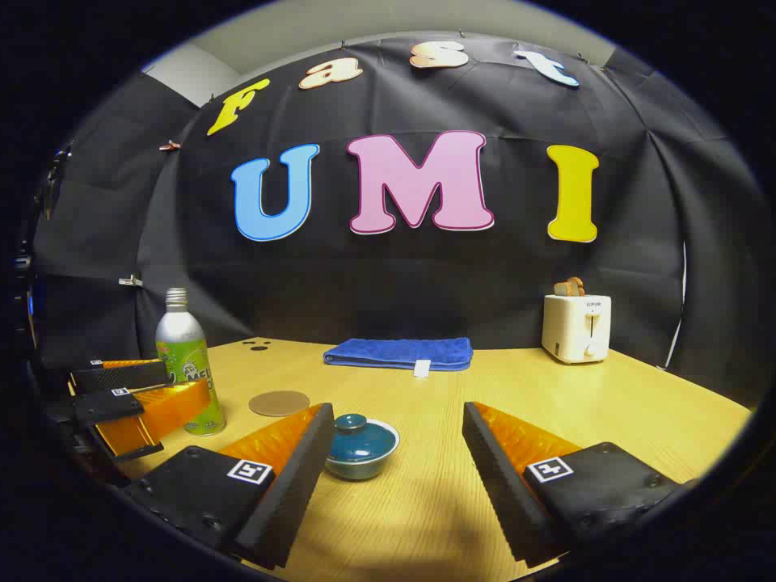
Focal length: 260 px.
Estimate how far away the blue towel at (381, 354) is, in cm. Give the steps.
Real size ~ 35.4 cm
Opposite edges: (324, 355), (471, 353)
Apparent size = sqrt((471 - 324)**2 + (355 - 353)**2) = 147 px
Distance = focal length * real size / apparent size = 260 * 35.4 / 147 = 62.6 cm
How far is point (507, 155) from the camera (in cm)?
53.1
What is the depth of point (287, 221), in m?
0.682
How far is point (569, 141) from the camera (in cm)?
46.9
